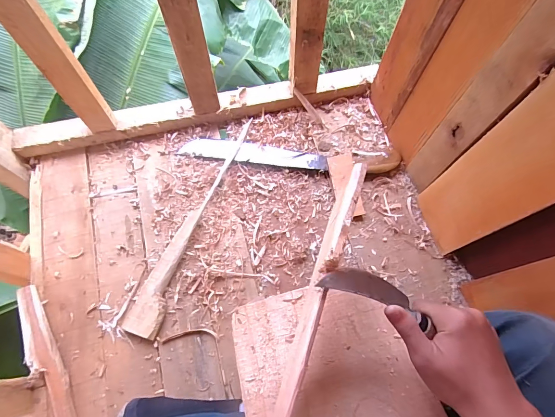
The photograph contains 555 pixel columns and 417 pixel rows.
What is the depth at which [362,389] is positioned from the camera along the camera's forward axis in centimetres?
35.7

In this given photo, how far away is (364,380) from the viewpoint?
36.3 cm

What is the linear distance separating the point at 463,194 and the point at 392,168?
157 millimetres

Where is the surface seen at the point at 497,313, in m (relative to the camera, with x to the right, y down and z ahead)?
(0.266, 0.127, 0.393)

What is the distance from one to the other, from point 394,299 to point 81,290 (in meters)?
0.510

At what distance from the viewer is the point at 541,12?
324mm

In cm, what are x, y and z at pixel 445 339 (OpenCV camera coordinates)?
(14.7, 11.5, 28.5)

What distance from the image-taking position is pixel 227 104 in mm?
653

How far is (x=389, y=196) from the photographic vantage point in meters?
0.621

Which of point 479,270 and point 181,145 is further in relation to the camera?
point 181,145

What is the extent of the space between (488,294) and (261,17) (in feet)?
4.537

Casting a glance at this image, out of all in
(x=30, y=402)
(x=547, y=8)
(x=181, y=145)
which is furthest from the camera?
(x=181, y=145)

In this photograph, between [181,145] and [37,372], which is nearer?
[37,372]

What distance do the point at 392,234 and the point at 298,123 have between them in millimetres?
293

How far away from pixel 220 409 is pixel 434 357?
0.288 m

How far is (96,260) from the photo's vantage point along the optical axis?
1.871 feet

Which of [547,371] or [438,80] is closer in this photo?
[547,371]

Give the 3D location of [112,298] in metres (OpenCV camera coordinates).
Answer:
(-0.278, 0.152, 0.548)

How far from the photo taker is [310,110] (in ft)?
2.173

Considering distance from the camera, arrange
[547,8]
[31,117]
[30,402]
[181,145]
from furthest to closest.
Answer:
[31,117] > [181,145] > [30,402] > [547,8]

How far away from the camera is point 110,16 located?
46.02 inches

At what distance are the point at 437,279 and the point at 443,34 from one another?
38.5 centimetres

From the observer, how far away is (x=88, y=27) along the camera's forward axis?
1090 millimetres
